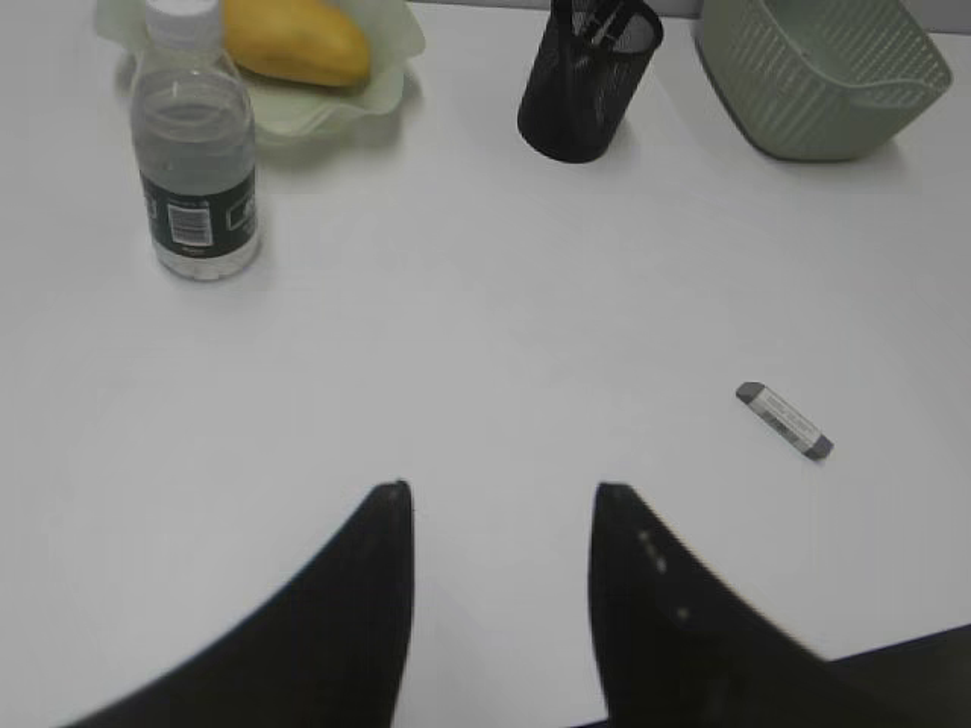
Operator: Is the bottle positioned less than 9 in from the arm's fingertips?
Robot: no
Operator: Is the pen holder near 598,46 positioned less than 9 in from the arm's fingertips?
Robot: no
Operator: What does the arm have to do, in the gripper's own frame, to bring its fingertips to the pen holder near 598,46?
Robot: right by 2.7 in, then up by 2.9 in, then forward by 17.0 in
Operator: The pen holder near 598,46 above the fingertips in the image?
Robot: yes
